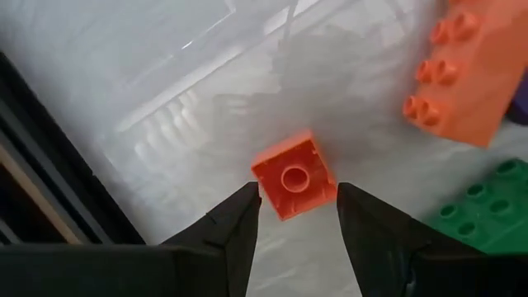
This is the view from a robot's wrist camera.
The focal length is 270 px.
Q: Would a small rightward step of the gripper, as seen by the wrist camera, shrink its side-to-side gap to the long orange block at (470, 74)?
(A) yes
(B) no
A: A
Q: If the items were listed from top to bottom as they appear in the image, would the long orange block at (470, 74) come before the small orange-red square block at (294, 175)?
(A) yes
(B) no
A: A
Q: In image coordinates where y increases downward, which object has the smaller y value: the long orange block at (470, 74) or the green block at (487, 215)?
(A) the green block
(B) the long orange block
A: B
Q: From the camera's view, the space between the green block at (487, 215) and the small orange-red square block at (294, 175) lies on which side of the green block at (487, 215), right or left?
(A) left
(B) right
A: A
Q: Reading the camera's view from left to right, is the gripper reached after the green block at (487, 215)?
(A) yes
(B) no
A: B
